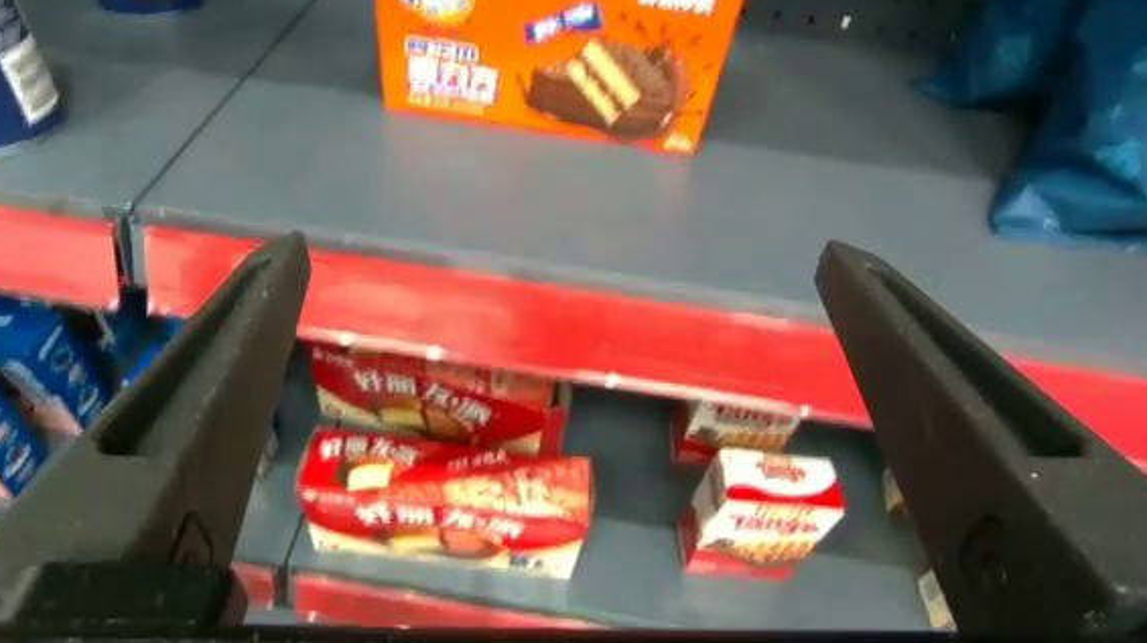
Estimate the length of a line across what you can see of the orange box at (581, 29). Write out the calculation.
Physical size ≈ 17.2 cm
Edges: (375, 3), (730, 48)
Size in pixels = sqrt((730 - 375)^2 + (48 - 3)^2) = 358 px
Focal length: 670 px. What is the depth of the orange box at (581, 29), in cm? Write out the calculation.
Distance from the camera = focal length * physical size / size in pixels = 670 * 17.2 / 358 = 32.2 cm
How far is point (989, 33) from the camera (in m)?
0.45
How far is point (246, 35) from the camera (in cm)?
41.7
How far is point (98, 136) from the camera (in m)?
0.34
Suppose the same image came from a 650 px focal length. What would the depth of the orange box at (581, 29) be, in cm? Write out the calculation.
Distance from the camera = focal length * physical size / size in pixels = 650 * 17.2 / 358 = 31.2 cm
